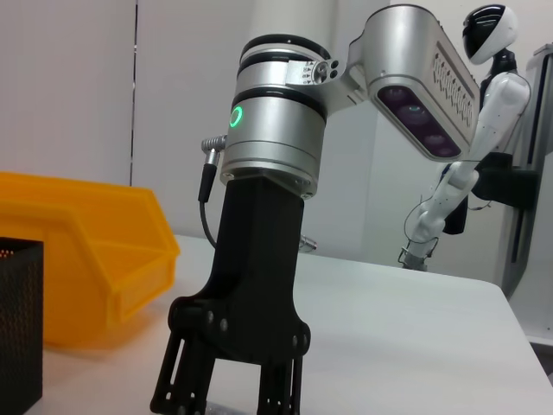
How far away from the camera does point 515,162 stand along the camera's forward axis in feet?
6.45

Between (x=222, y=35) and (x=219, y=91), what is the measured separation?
0.09 m

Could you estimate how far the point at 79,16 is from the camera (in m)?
0.73

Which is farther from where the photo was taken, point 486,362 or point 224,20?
point 224,20

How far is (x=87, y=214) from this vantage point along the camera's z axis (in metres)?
0.54

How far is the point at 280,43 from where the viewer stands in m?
0.30

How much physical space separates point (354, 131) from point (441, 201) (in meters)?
1.17

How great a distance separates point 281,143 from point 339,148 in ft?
1.78

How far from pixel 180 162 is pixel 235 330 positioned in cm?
64.9

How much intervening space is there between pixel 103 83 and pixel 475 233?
1.98m

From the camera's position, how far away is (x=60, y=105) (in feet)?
2.34

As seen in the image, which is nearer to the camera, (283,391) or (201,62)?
(283,391)

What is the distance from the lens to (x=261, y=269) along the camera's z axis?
0.28 meters

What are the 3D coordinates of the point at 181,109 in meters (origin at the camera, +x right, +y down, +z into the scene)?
(-0.147, -0.165, 0.870)

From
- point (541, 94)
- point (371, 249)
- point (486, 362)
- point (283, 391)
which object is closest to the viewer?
point (283, 391)

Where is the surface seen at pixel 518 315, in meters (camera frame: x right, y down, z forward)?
(0.872, 0.375, 1.880)

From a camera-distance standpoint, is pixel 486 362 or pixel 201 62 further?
pixel 201 62

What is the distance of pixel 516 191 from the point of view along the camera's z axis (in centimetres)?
186.8

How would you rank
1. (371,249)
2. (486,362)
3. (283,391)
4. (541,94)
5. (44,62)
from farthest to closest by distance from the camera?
(371,249) > (541,94) > (44,62) > (486,362) > (283,391)

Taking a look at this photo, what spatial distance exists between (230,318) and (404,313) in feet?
1.20

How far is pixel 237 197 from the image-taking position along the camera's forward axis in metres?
0.29

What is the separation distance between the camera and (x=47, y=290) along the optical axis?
422 mm

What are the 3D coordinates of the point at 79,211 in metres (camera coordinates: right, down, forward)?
(-0.195, 0.002, 0.540)
